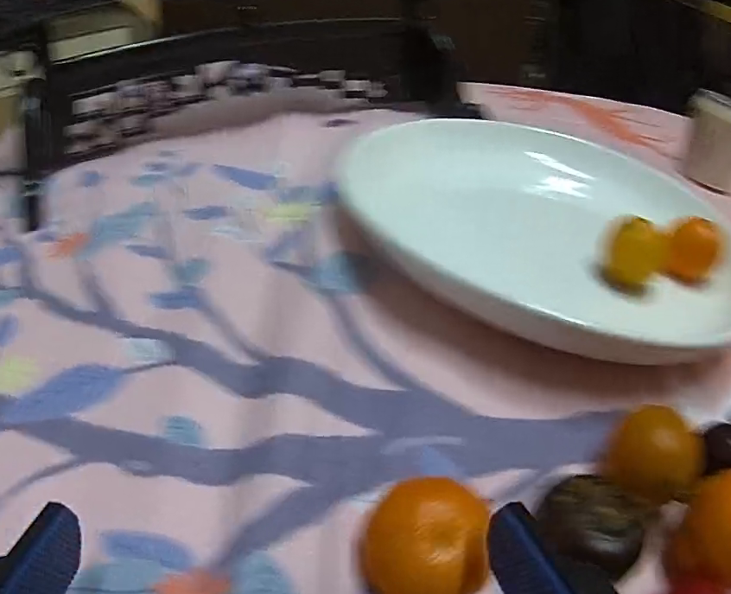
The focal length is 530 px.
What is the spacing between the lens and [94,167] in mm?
364

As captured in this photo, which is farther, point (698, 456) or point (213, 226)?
point (213, 226)

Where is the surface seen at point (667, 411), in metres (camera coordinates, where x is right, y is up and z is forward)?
(0.108, -0.036, 0.163)

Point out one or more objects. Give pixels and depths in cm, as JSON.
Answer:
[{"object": "loose orange", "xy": [425, 558], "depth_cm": 12.5}]

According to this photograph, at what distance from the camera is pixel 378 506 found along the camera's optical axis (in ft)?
0.459

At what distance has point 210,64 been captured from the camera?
1.275 ft

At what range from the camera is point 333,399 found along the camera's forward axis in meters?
0.193

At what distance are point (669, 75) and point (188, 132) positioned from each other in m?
1.170

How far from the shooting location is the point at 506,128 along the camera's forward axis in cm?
38.5

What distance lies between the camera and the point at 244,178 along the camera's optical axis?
0.345 metres

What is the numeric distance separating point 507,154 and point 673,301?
0.170 meters

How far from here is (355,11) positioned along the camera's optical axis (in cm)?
104.4

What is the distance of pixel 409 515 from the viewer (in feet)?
0.435

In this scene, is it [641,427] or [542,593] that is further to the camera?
[641,427]

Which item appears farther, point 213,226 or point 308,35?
point 308,35

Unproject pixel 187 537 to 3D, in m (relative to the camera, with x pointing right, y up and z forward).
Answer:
(-0.053, -0.073, 0.144)

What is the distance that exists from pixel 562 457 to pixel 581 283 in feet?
0.384

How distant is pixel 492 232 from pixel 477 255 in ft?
0.103
